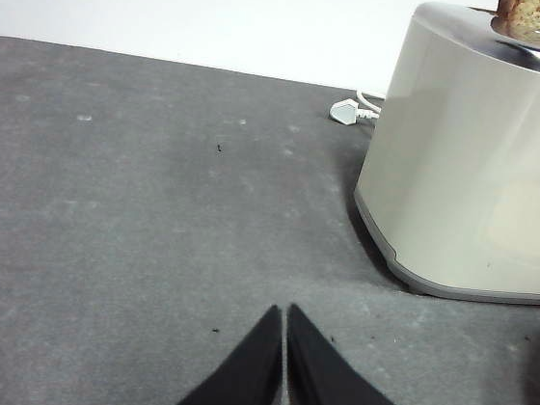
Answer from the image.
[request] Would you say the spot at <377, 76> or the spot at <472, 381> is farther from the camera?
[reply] The spot at <377, 76>
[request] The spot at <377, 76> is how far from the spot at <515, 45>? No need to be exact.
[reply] 21 inches
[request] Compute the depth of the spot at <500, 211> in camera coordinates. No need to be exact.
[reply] 11 inches
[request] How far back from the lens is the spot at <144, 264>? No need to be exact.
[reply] 12 inches
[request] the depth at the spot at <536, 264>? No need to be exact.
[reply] 12 inches
